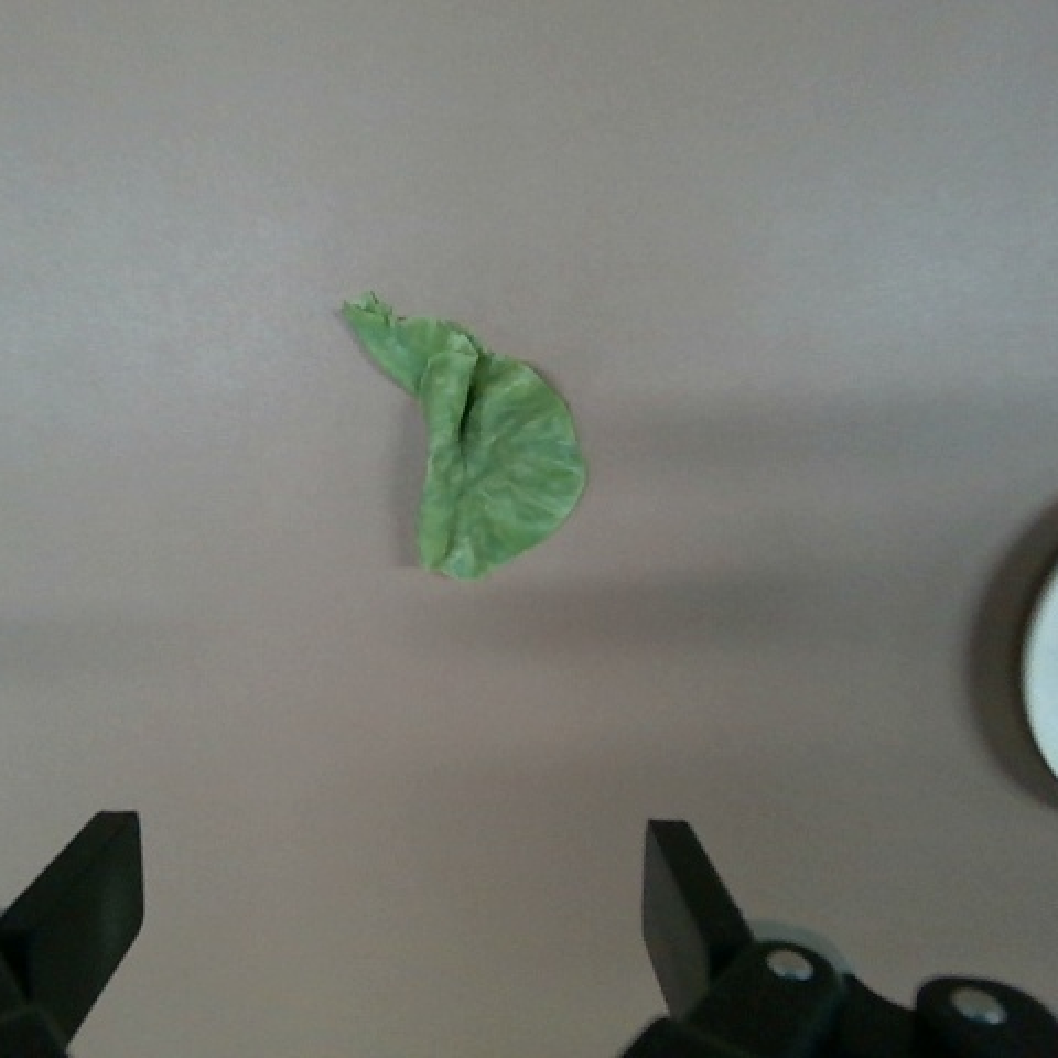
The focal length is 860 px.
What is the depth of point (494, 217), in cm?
39.5
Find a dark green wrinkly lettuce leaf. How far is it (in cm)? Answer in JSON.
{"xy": [508, 472], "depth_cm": 41.4}
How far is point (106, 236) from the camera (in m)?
0.40
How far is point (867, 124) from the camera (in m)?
0.39
